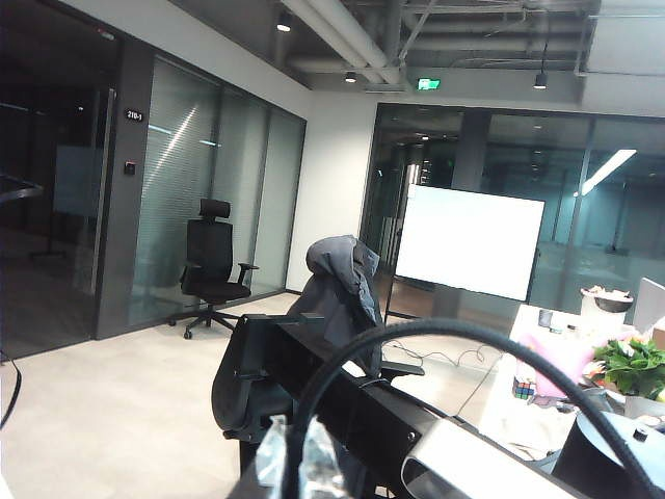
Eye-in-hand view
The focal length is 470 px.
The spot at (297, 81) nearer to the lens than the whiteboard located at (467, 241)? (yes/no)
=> no
